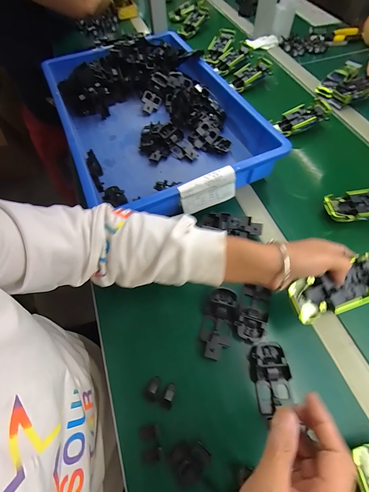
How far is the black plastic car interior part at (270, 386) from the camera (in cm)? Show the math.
Opposite edges: (252, 346), (271, 418)
True span ~ 9.8 cm
Span in the image = sqrt((271 - 252)**2 + (418 - 346)**2) = 74 px
Focal length ~ 240 px
Distance = focal length * true span / span in the image = 240 * 9.8 / 74 = 31.8 cm
